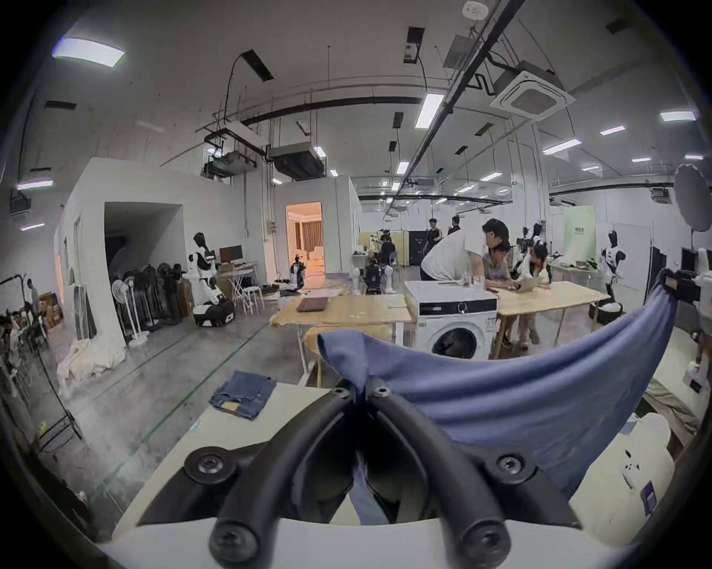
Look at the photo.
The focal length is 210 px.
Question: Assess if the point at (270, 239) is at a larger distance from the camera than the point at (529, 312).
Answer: yes

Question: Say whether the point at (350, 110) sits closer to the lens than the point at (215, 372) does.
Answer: no

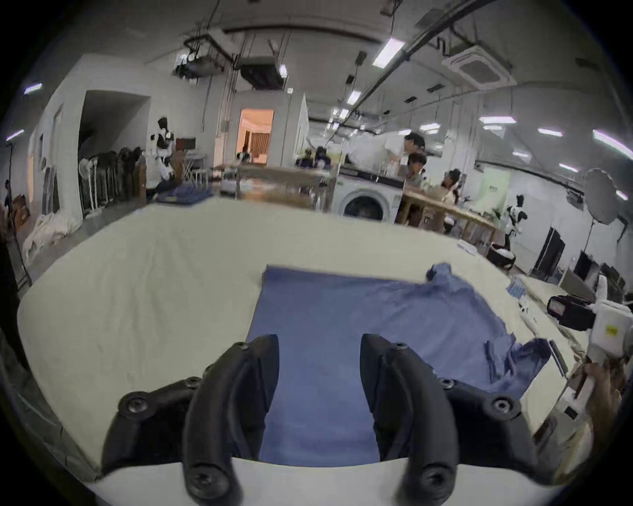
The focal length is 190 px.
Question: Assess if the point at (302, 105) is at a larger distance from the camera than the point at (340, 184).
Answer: yes

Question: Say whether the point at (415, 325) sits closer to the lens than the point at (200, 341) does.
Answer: no

